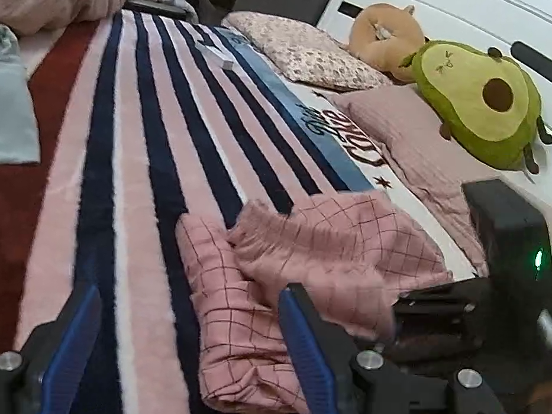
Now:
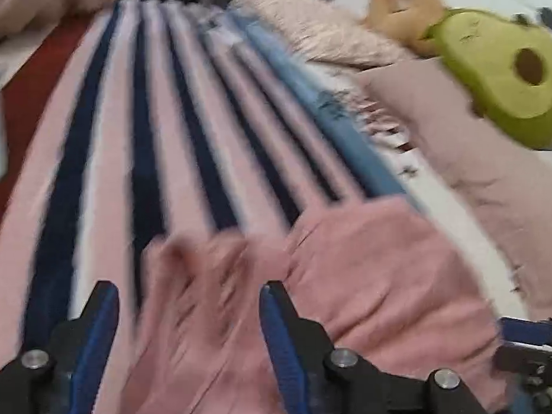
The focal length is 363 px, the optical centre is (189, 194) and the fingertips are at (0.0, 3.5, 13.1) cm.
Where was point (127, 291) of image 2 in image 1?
[159, 267]
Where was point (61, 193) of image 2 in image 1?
[92, 179]
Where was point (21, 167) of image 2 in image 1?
[53, 154]
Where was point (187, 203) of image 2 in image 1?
[199, 196]
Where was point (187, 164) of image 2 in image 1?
[196, 164]
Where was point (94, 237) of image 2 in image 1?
[125, 218]
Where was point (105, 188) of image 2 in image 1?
[128, 178]
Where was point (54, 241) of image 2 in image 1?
[91, 219]
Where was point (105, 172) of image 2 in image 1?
[126, 165]
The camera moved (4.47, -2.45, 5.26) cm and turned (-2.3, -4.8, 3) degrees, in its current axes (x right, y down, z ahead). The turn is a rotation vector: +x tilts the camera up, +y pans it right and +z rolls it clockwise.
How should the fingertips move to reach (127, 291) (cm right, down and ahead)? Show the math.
Match in image 1: (159, 267)
Lens distortion: small
Corrected for the turn = (159, 267) rotated by (2.3, 4.8, -3) degrees = (193, 252)
Shift in x = 193 - 127 = 66 px
Pixels from centre = 193 - 189 = 4 px
Depth = (focal length × move right - pixels from centre × move ahead) / shift = (363 × 4.47 - 4 × 5.26) / 66 = (1622.61 - 21.04) / 66 = 1601.57 / 66 = 24.3 cm
Right of the camera ≈ -4.3 cm
Down from the camera ≈ 6.7 cm
Offset = (right, down, depth) - fingertips = (-4.3, 6.7, 24.3) - (0.0, 3.5, 13.1) = (-4.3, 3.2, 11.2) cm
Between the fingers? no
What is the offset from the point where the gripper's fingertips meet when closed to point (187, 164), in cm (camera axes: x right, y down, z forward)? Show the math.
Match in image 1: (196, 164)
Lens distortion: small
Corrected for the turn = (196, 164) rotated by (2.3, 4.8, -3) degrees = (225, 148)
Shift in x = 225 - 187 = 38 px
Pixels from centre = 225 - 189 = 36 px
Depth = (focal length × move right - pixels from centre × move ahead) / shift = (363 × 4.47 - 36 × 5.26) / 38 = (1622.61 - 189.36) / 38 = 1433.25 / 38 = 37.7 cm
Right of the camera = (x - centre x) × depth / focal length = (187 - 189) × 37.7 / 363 = -0.2 cm
Down from the camera = (y - centre y) × depth / focal length = (164 - 194) × 37.7 / 363 = -3.1 cm
Offset = (right, down, depth) - fingertips = (-0.2, -3.1, 37.7) - (0.0, 3.5, 13.1) = (-0.2, -6.6, 24.6) cm
Between the fingers? no
